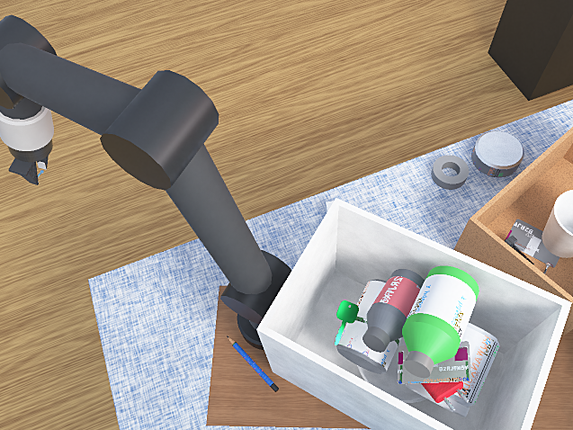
- How far off is the pen near (254, 364) from whoever took this picture? (Unit: cm)
- 78.2 cm.
- In the actual world, the card near (532, 242) is how far from the bottle near (438, 318)? (Unit: cm)
- Roughly 38.1 cm.
- The card near (532, 242) vs the bottle near (438, 318): is the first one farther from the camera? Answer yes or no.
- yes
- How far does the camera sit from the point at (135, 95)? (Unit: cm)
- It's roughly 43.8 cm from the lens.
- Give me the depth of the point at (344, 307). (Unit: cm)
- 69.3 cm.
- Depth check: is the point at (207, 50) in front of the point at (435, 423) from the camera's point of view? Answer yes or no.
- no
- Along the viewing direction, how far away is the point at (237, 379)? (Unit: cm)
- 78.1 cm, roughly.
- Which one is closer up, the point at (519, 163) or the point at (197, 67)?
- Pretty sure it's the point at (519, 163).
